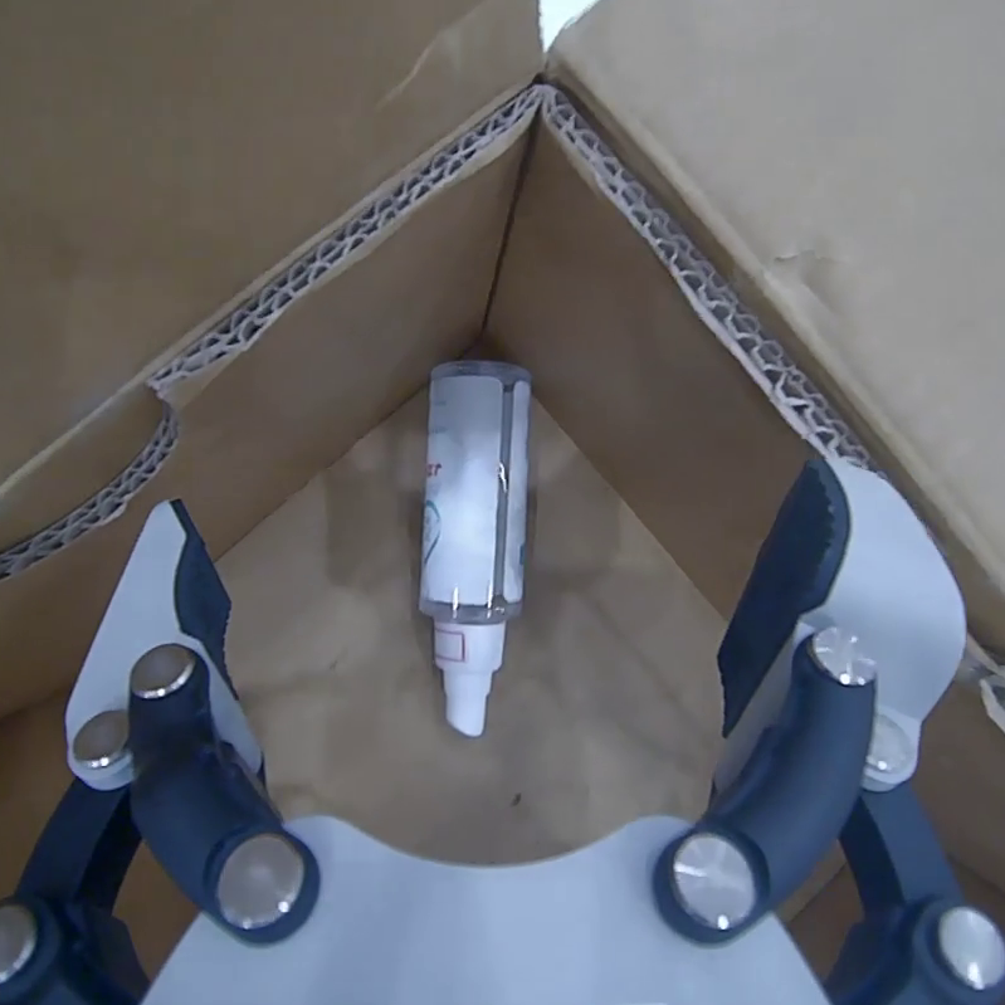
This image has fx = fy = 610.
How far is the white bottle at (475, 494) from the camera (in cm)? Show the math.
Real size ≈ 13.9 cm
Endpoints: (464, 733), (482, 361)
Apparent size = √((482 - 464)² + (733 - 361)²) = 372 px
Distance = focal length · real size / apparent size = 610 · 13.9 / 372 = 22.8 cm
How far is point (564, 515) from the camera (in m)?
0.257
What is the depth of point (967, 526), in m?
0.108
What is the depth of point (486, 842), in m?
0.243
